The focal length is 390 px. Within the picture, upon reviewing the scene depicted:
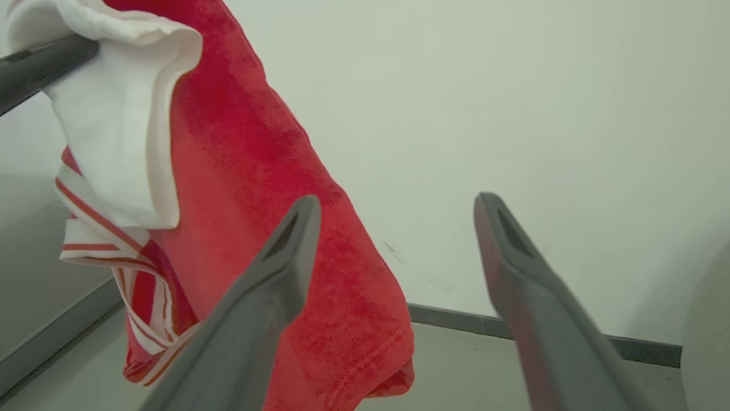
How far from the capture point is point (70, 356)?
900mm

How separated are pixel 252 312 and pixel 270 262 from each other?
0.55 inches

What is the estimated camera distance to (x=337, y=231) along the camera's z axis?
196 millimetres

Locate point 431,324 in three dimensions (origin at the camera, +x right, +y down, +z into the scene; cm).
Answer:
(13.0, 22.8, 75.1)

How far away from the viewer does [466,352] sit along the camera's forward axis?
2.246 feet

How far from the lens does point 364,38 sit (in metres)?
0.51

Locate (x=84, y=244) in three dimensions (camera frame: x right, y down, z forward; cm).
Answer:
(-13.0, 1.8, 18.2)

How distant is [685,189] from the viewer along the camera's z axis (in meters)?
0.43

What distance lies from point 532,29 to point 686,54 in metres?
0.15

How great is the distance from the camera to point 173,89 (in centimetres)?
15.9

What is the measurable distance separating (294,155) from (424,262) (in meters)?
0.52

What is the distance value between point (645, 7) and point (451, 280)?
1.527 feet

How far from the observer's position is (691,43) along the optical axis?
355 mm

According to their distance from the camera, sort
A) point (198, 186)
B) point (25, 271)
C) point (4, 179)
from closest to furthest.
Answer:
1. point (198, 186)
2. point (25, 271)
3. point (4, 179)

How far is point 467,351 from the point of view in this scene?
687mm

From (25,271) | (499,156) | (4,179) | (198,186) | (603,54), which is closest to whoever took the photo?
(198,186)

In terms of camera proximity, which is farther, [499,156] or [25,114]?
[25,114]

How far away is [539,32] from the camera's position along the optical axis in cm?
41.1

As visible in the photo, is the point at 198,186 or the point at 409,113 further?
the point at 409,113

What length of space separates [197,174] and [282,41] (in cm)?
45.2

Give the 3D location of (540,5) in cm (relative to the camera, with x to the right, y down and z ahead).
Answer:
(18.8, -21.5, 39.8)

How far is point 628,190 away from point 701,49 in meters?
0.17

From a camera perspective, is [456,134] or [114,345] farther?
[114,345]
